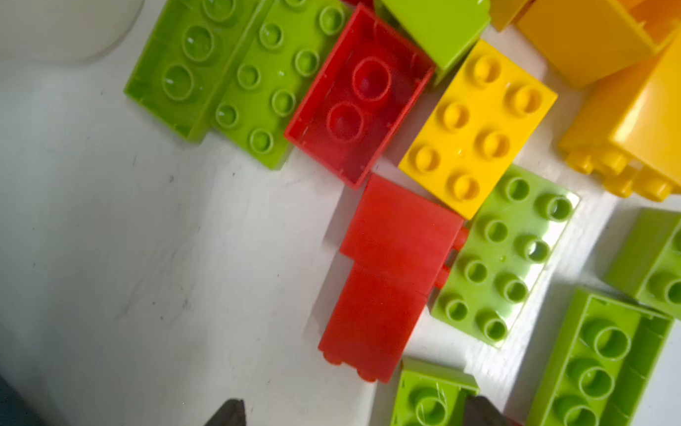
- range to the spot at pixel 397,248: 12.6 centimetres
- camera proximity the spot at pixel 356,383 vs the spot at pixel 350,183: The spot at pixel 350,183
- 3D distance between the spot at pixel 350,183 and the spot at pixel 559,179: 8.3 centimetres
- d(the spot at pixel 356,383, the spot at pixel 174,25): 15.8 centimetres
